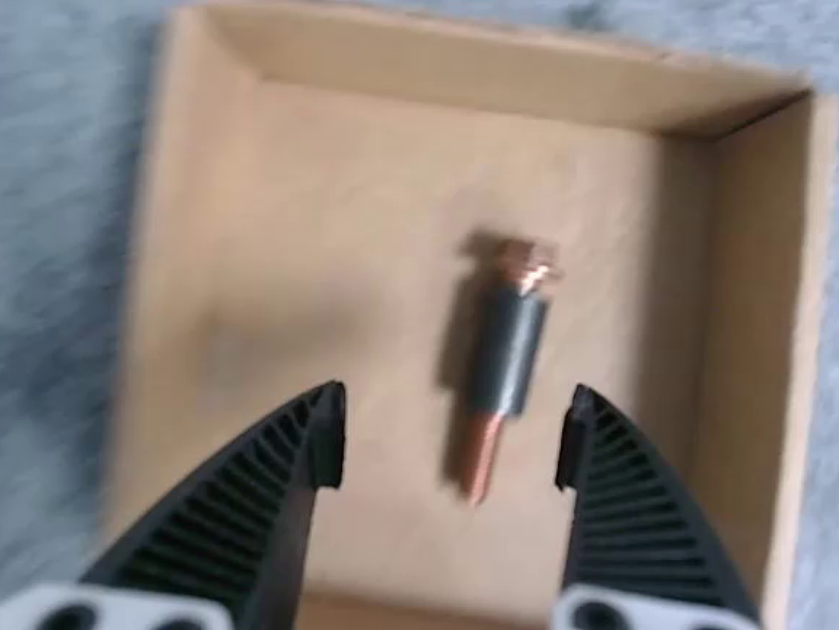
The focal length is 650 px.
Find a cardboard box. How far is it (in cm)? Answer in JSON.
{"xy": [498, 53], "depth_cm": 16.0}
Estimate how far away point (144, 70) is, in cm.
19.8
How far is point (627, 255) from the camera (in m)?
0.191
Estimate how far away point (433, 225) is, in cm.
19.1
